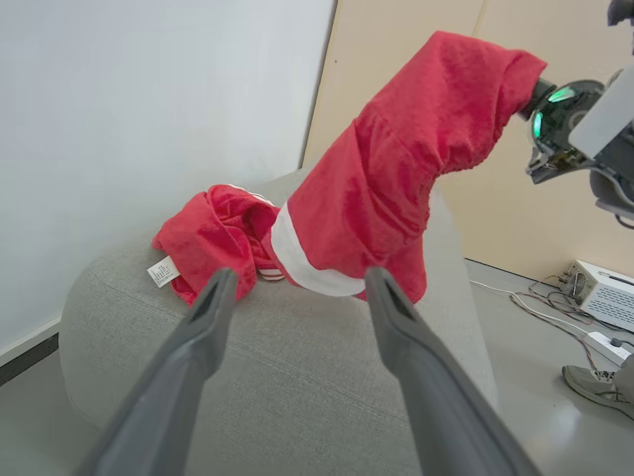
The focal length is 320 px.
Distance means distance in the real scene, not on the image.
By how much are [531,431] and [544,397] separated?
156 mm

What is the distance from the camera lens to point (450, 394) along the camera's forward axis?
0.213 ft

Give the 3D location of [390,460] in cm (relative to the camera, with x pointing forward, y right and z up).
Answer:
(29.6, 7.0, -21.1)

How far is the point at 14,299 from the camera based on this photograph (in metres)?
0.500

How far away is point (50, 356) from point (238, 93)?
2.726ft

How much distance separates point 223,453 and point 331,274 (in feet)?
0.792

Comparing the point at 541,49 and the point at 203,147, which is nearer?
the point at 203,147

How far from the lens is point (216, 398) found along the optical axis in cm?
32.2

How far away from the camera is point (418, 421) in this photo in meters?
0.071

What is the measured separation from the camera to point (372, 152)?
0.245m

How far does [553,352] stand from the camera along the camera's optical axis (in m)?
1.056

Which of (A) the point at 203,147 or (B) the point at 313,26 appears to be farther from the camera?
(B) the point at 313,26

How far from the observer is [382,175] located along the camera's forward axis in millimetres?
239

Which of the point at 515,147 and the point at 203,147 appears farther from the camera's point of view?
the point at 515,147

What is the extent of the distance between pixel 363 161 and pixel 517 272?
1627 millimetres

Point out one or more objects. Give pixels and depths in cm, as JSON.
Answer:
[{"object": "red clothing", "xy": [384, 166], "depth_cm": 23.7}, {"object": "white box", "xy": [615, 300], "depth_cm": 128.4}]

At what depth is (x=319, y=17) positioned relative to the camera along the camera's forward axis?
53.71 inches

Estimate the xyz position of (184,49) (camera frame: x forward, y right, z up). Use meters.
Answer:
(0.702, -0.295, 0.421)
